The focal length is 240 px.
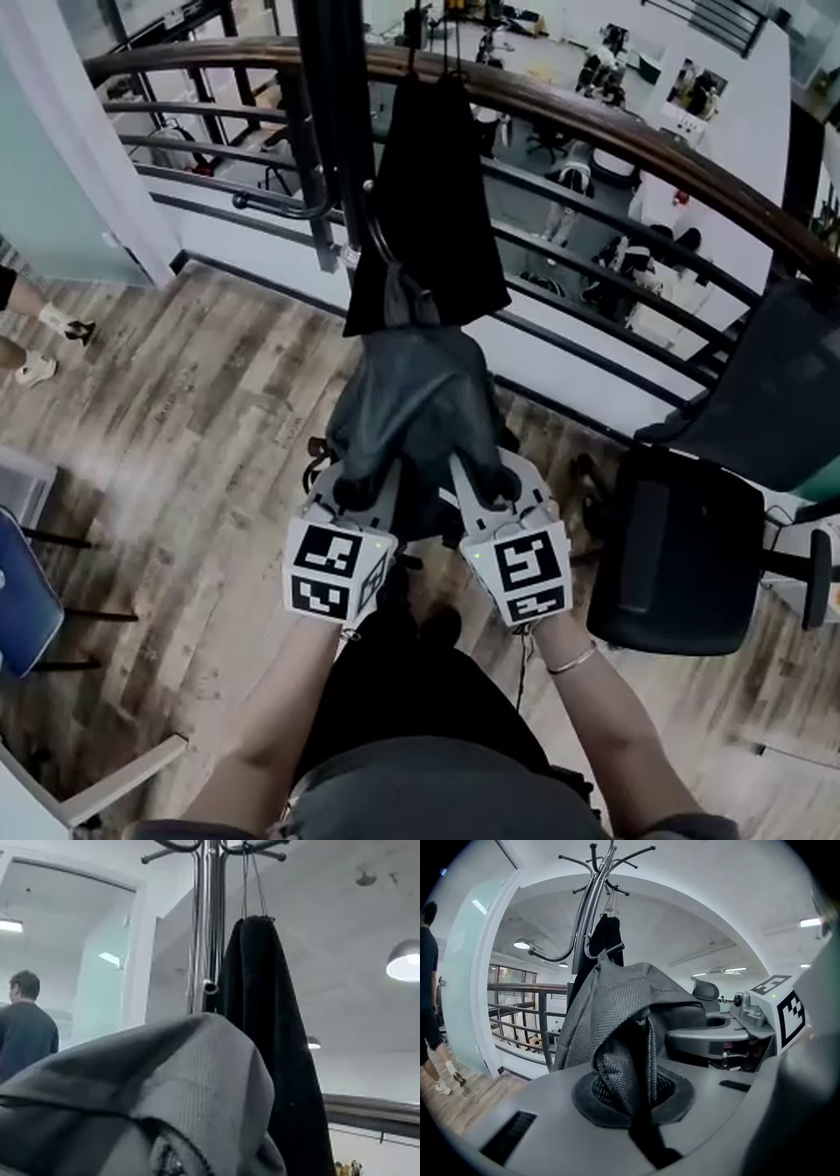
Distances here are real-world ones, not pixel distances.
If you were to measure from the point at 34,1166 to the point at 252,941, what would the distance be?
0.308 metres

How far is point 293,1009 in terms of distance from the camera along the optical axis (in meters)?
0.273

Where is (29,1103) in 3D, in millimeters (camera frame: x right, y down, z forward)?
(-108, 50, 111)

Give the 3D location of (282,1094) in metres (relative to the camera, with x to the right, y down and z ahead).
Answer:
(0.077, 0.084, 0.238)

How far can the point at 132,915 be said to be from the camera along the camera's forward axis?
5.699 feet

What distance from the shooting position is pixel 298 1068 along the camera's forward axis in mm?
248

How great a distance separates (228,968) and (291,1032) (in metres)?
0.112

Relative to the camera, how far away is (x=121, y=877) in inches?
68.35

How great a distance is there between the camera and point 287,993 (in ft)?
0.919

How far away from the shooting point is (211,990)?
327 mm

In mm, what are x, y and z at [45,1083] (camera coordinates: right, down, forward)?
(-98, 39, 117)

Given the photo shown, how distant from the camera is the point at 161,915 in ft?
6.056

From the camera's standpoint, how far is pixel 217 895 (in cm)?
39.6

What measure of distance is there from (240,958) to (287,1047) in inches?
4.84

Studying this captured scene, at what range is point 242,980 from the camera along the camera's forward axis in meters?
0.296
